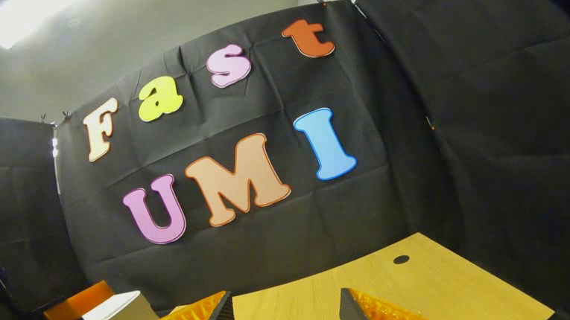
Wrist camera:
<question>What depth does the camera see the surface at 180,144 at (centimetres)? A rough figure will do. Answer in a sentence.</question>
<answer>The surface at 180,144 is at a depth of 99 centimetres.</answer>
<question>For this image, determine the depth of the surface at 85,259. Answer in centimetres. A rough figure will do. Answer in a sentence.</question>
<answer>The depth of the surface at 85,259 is 89 centimetres.</answer>
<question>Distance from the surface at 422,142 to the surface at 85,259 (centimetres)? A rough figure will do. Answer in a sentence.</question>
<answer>The straight-line distance between the surface at 85,259 and the surface at 422,142 is 182 centimetres.</answer>
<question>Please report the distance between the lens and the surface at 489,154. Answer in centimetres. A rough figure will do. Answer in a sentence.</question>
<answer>The camera is separated from the surface at 489,154 by 72 centimetres.</answer>
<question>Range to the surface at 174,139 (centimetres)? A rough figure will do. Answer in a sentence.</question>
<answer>From the lens, the surface at 174,139 is about 100 centimetres away.</answer>
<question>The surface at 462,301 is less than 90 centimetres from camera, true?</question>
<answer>yes</answer>
